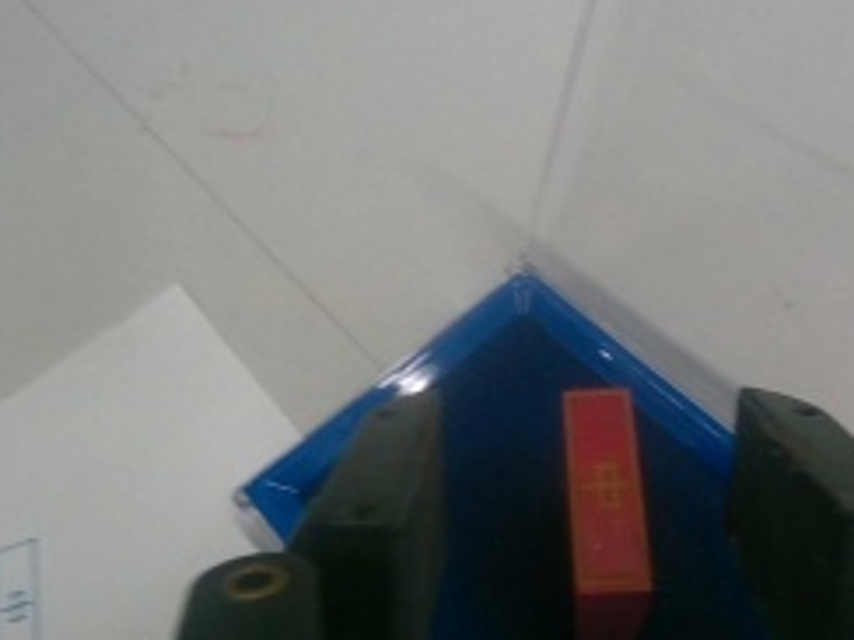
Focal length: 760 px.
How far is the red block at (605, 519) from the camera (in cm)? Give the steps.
Real size ~ 1.1 cm
Endpoints: (570, 522), (647, 517)
Size in pixels = sqrt((647 - 570)**2 + (522 - 517)**2) = 77 px
Depth = focal length * real size / size in pixels = 760 * 1.1 / 77 = 10.9 cm
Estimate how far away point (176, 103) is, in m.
0.250
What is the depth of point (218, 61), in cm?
25.9
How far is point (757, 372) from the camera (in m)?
0.185
